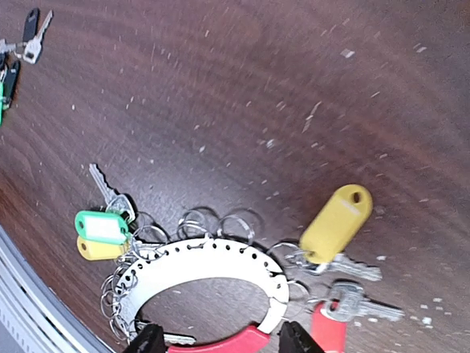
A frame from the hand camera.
Prompt: Hey, quick one: is the yellow tag located at [347, 208] or the silver key located at [34, 46] farther from the gripper's fingertips?
Response: The silver key

Prompt: which is closer to the gripper's fingertips, the dark-tagged key located at [32, 19] or the green tag located at [98, 226]? give the object's name.
Response: The green tag

